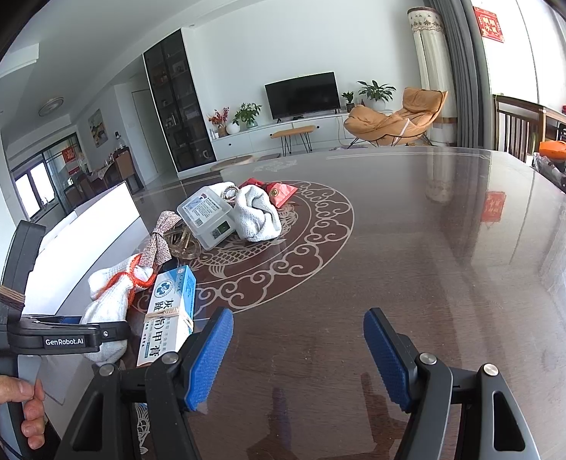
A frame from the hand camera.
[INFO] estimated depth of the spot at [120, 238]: 17.8 inches
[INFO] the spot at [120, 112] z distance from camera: 140.7 inches
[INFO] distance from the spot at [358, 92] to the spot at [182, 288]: 120.7 inches
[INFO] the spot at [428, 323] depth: 5.4 inches
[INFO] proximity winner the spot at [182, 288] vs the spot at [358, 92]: the spot at [182, 288]
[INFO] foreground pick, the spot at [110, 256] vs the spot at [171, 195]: the spot at [110, 256]
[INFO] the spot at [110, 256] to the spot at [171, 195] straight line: 10.7 inches
